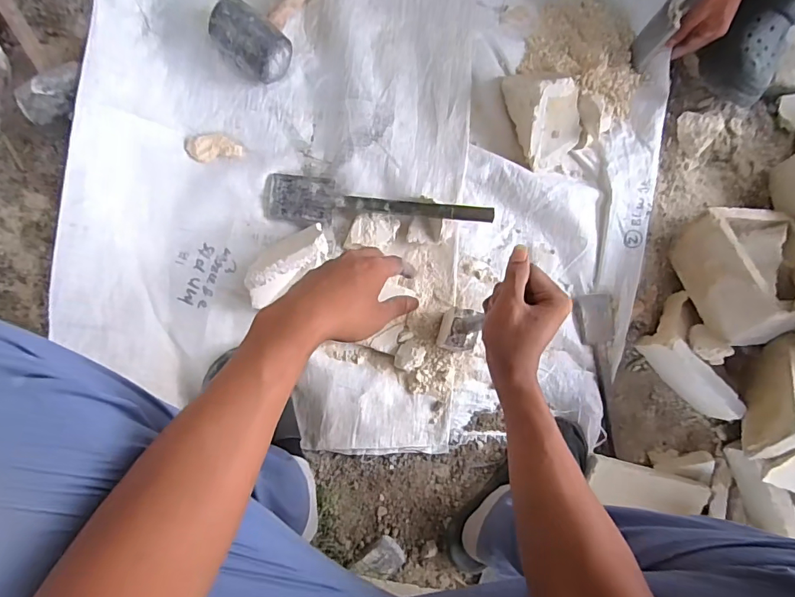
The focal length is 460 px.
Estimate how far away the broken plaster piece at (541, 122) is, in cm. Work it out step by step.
Endpoints: (539, 75), (539, 171)
Actual size ~ 14.6 cm
Apparent size = 171 - 75 = 96 px
Distance from the camera = focal length * actual size / apparent size = 460 * 14.6 / 96 = 70.0 cm
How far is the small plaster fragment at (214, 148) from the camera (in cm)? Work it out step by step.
Endpoints: (185, 152), (241, 144)
Actual size ~ 8.0 cm
Apparent size = sqrt((241 - 185)**2 + (152 - 144)**2) = 57 px
Distance from the camera = focal length * actual size / apparent size = 460 * 8.0 / 57 = 64.6 cm
